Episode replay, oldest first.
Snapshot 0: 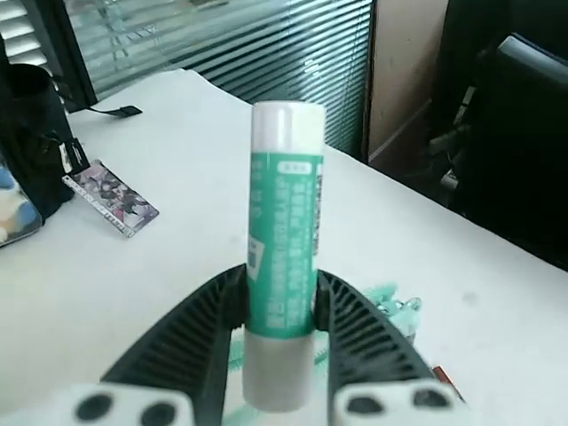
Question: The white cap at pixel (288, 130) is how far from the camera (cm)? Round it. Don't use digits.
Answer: Twelve centimetres.

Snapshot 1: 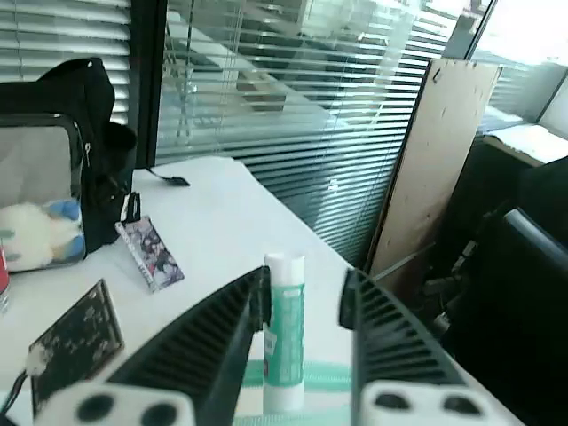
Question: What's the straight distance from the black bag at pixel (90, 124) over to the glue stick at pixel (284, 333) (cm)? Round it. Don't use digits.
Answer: Forty-two centimetres.

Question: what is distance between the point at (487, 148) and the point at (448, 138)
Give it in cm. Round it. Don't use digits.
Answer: Thirty-three centimetres.

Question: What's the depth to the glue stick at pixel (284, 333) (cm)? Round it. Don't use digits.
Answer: Thirteen centimetres.

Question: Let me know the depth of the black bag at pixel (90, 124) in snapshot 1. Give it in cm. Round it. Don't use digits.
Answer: Forty-five centimetres.

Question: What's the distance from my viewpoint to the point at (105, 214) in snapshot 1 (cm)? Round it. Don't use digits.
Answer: Forty-nine centimetres.

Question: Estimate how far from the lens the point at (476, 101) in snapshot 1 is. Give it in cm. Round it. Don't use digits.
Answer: One hundred twenty-six centimetres.

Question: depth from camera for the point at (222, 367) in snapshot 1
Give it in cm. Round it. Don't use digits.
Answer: Nine centimetres.

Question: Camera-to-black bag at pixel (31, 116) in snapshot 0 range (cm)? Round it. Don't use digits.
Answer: Forty-one centimetres.

